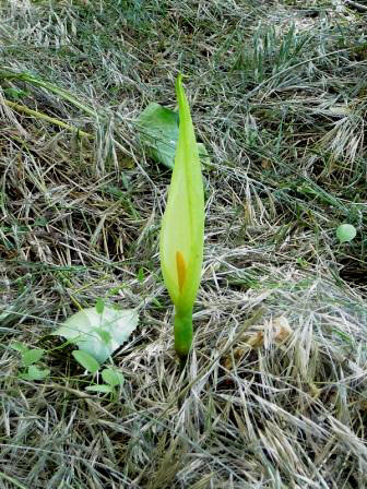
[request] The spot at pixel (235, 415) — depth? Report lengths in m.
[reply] 0.956 m
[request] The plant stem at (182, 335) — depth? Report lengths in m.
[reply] 0.995 m
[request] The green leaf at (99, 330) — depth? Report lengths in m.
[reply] 1.006 m
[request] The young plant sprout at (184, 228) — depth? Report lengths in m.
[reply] 0.959 m
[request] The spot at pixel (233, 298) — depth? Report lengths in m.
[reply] 1.083 m
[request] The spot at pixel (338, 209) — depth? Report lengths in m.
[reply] 1.254 m
